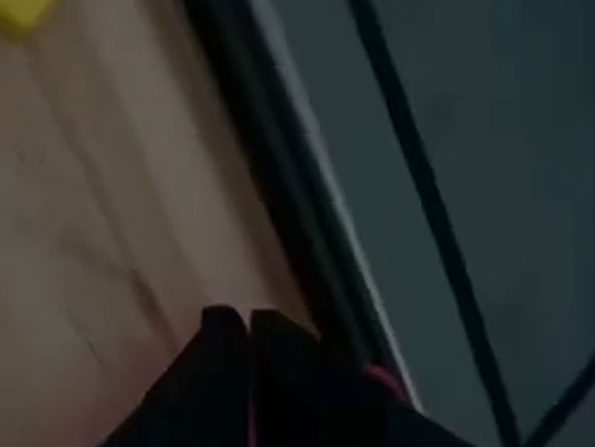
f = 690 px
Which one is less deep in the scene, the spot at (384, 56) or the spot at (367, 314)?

The spot at (367, 314)

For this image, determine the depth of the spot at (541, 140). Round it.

209 centimetres

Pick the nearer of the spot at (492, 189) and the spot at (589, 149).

The spot at (492, 189)

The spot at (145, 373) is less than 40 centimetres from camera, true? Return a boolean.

True

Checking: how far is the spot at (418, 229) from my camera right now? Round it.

174 centimetres

